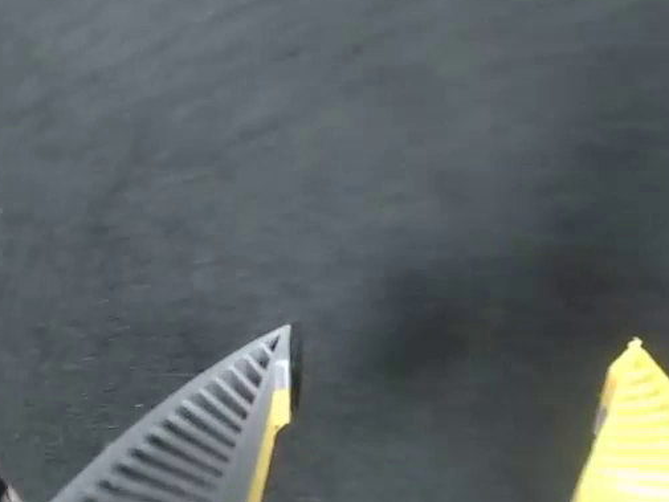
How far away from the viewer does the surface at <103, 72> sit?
157 mm
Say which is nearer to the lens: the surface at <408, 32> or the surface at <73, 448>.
the surface at <408, 32>
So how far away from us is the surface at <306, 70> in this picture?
158 mm
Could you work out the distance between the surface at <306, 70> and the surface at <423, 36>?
31 mm
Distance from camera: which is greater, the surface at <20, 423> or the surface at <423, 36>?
the surface at <20, 423>
